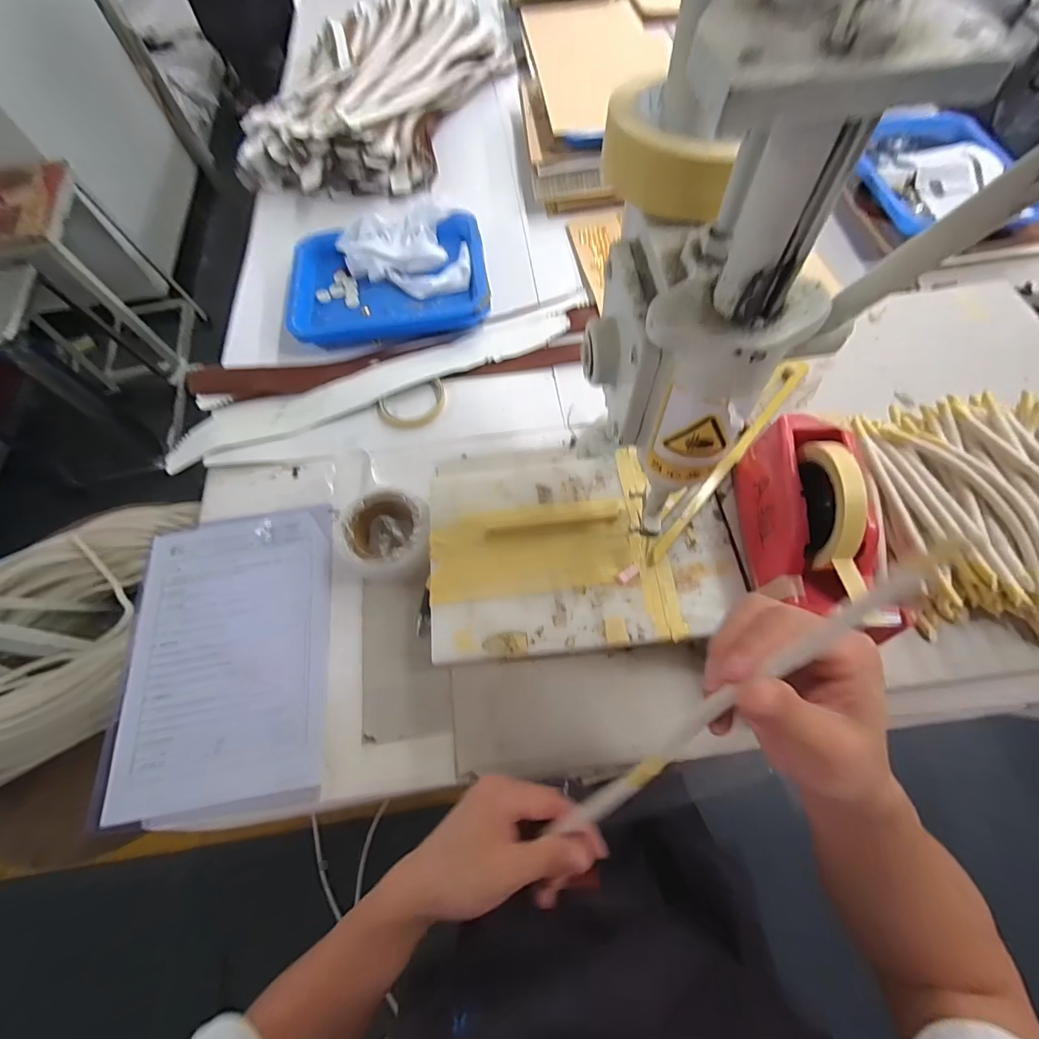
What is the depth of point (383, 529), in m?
0.501
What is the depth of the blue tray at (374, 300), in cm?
70.1
